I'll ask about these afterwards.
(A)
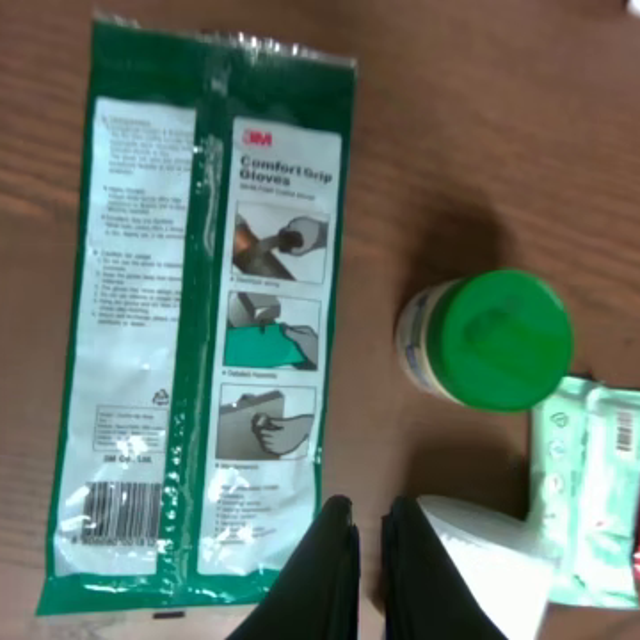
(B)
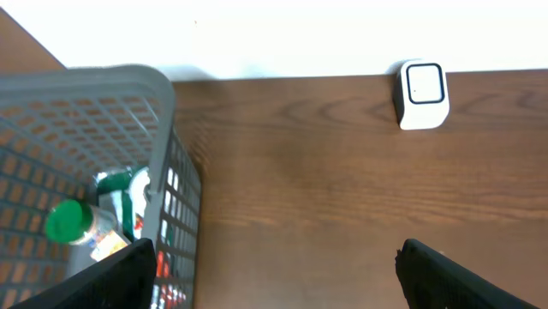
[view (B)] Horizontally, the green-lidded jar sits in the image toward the left.
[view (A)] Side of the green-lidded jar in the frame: right.
